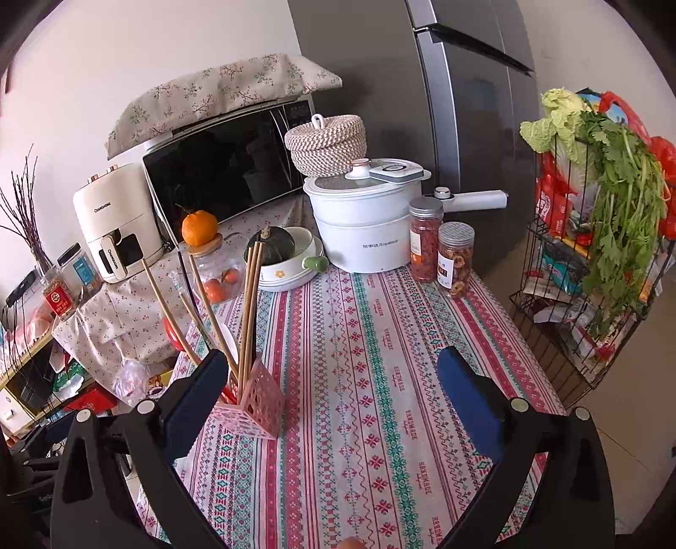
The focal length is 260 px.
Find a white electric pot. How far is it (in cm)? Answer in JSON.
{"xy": [360, 216], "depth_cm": 42.1}
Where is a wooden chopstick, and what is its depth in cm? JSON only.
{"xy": [177, 330], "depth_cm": 24.5}
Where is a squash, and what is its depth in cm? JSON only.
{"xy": [280, 246], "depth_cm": 49.5}
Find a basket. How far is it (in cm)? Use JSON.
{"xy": [322, 145], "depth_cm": 43.0}
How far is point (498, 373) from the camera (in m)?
0.280
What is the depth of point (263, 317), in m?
0.474
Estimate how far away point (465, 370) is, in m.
0.087
